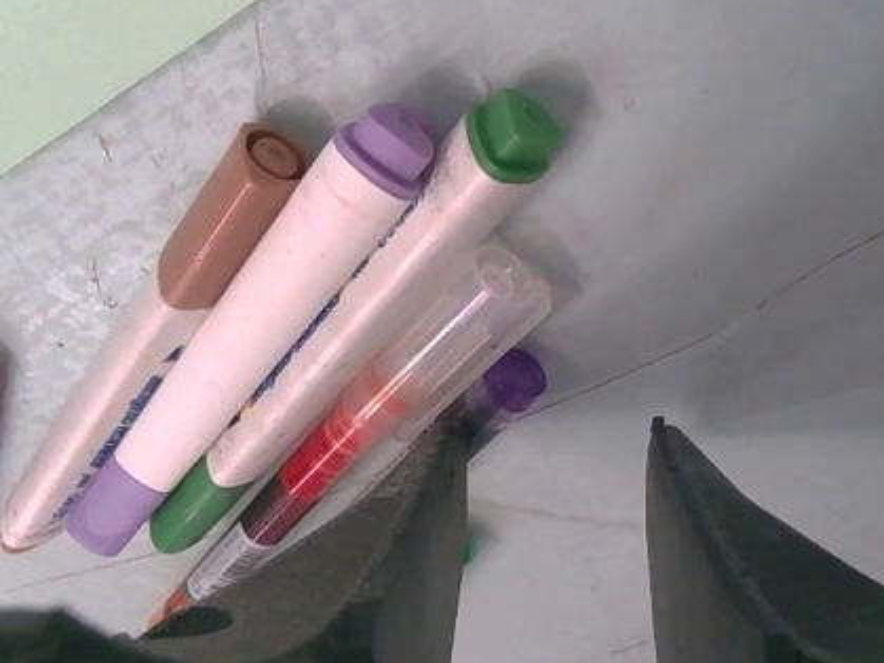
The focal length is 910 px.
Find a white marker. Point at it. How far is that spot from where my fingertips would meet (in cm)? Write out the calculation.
Where the fingertips would meet: pixel (554, 437), depth: about 14.9 cm
White marker: pixel (361, 184), depth: about 11.9 cm
Ahead = object depth - fingertip depth = 11.9 - 14.9 = -3.0 cm
Right of the fingertips: about -2.5 cm
Down from the fingertips: about -3.6 cm
Distance = sqrt(ahead^2 + right^2 + down^2) = sqrt((-3.0)^2 + (-2.5)^2 + (-3.6)^2) = 5.3 cm
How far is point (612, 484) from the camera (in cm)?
16.7
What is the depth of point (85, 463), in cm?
16.8
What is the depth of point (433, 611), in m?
0.107
